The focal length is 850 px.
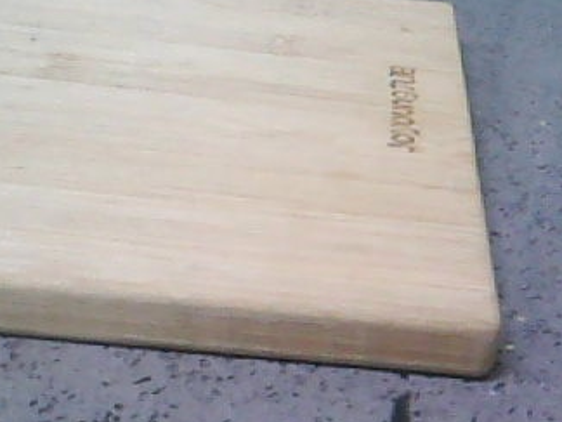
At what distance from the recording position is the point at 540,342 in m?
0.22

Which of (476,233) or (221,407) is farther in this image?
(476,233)

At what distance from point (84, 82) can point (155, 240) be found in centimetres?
9.7

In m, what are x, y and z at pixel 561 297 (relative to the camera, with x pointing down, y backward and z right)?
(0.024, -0.233, 0.079)

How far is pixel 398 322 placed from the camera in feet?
0.65

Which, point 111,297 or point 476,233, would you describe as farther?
point 476,233

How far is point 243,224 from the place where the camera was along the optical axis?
22.7cm

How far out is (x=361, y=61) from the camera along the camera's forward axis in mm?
329

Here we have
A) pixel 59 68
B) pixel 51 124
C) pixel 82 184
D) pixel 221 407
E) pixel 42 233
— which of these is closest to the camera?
pixel 221 407

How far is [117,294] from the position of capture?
20.2 centimetres

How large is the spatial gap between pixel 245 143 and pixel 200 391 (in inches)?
3.68

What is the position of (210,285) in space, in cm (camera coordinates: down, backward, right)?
(1.8, -20.4, -1.7)

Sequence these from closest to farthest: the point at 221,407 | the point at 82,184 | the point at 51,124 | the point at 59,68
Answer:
the point at 221,407
the point at 82,184
the point at 51,124
the point at 59,68

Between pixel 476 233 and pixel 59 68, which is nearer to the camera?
pixel 476 233

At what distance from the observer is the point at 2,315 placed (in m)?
0.21

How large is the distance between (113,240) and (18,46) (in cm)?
13.0

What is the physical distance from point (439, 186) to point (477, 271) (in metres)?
0.04

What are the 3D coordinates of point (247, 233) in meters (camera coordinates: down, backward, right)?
(0.006, -0.223, -0.009)

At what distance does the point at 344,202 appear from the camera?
0.786 ft

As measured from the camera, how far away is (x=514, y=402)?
19.6 cm

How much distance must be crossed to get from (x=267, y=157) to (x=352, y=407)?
9.2 centimetres

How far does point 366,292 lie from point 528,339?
0.05 meters

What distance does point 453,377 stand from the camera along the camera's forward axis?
0.667 feet
